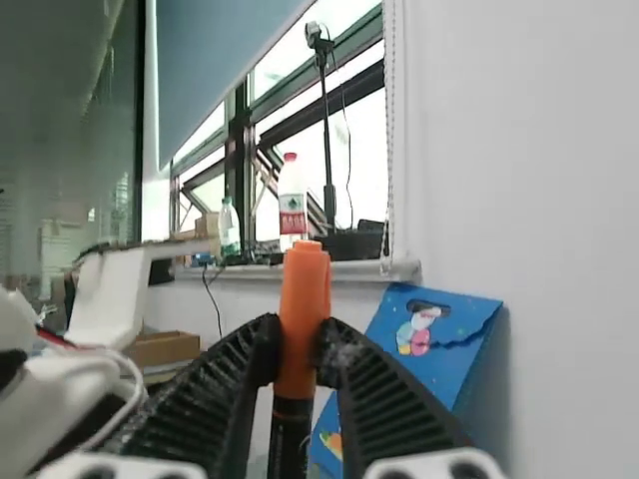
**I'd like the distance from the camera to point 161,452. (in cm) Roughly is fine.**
Point 161,452 lies at roughly 8 cm from the camera.

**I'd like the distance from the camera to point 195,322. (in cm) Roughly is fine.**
Point 195,322 lies at roughly 142 cm from the camera.

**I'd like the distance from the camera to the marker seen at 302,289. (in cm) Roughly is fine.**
The marker seen at 302,289 lies at roughly 12 cm from the camera.

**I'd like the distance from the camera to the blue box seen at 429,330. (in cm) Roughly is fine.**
The blue box seen at 429,330 lies at roughly 55 cm from the camera.

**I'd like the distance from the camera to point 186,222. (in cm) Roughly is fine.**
Point 186,222 lies at roughly 222 cm from the camera.

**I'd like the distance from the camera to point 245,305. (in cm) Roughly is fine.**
Point 245,305 lies at roughly 109 cm from the camera.

